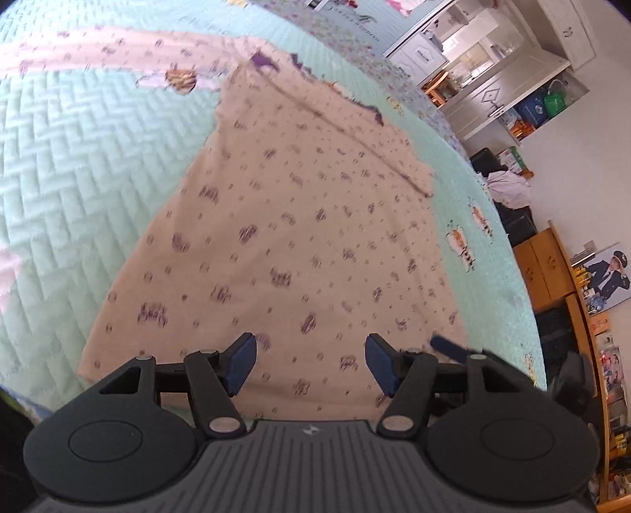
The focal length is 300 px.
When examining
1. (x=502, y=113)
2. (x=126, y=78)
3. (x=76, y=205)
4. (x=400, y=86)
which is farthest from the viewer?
(x=502, y=113)

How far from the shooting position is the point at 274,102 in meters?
0.350

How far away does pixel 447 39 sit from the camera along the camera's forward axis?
6.569ft

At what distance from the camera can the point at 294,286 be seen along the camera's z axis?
23.0cm

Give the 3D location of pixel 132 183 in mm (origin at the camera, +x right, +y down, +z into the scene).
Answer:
(-133, -63, 184)

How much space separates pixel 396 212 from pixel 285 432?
386 mm

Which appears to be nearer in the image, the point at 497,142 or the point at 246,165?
the point at 246,165

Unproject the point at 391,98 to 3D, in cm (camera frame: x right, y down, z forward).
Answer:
(26.3, -54.7, 81.1)

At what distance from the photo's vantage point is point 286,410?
0.178 m

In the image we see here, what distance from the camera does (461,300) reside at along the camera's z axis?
0.428 metres

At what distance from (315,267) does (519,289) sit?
0.834 m

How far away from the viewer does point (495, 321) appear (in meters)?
0.503

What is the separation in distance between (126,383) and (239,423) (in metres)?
0.045

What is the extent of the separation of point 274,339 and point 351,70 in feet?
2.693

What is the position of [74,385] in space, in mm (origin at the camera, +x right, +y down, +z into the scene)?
(-126, 63, 109)

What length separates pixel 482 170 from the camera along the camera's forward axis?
5.721 feet

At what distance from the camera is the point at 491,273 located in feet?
2.019

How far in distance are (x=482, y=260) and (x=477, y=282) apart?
12.6cm

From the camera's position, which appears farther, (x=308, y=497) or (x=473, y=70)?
(x=473, y=70)

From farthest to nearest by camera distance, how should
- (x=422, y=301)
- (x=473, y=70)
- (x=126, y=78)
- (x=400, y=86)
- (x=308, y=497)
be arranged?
1. (x=473, y=70)
2. (x=400, y=86)
3. (x=422, y=301)
4. (x=126, y=78)
5. (x=308, y=497)

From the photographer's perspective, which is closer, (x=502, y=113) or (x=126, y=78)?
(x=126, y=78)

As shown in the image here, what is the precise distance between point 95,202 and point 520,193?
7.764 feet

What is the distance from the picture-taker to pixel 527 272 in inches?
51.55
